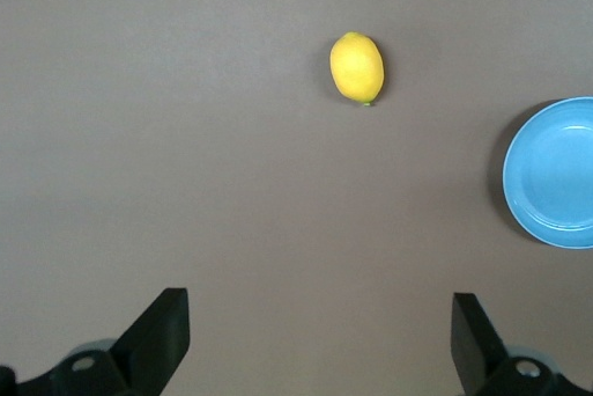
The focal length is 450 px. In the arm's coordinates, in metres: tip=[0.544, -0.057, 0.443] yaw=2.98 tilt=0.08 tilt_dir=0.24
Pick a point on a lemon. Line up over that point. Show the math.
Lemon: pixel (357, 65)
Going straight down, the gripper lands at: (365, 152)
Gap right in the picture ≈ -0.005 m
Gap up in the picture ≈ 0.111 m
Picture right, in the arm's axes = (cos(yaw), sin(yaw)) = (cos(2.98), sin(2.98)) = (-0.987, 0.161)
Picture up, in the arm's axes = (-sin(yaw), cos(yaw)) = (-0.161, -0.987)
Move = gap right * picture right + gap up * picture up = -0.005 * (-0.987, 0.161) + 0.111 * (-0.161, -0.987) = (-0.013, -0.110) m
Target = tip + move = (0.544, -0.057) + (-0.013, -0.110) = (0.531, -0.167) m
Length of the move = sqrt((-0.013)^2 + (-0.110)^2) = 0.111 m
Already lined up (within 0.02 m)? 0.111 >= 0.02, so no
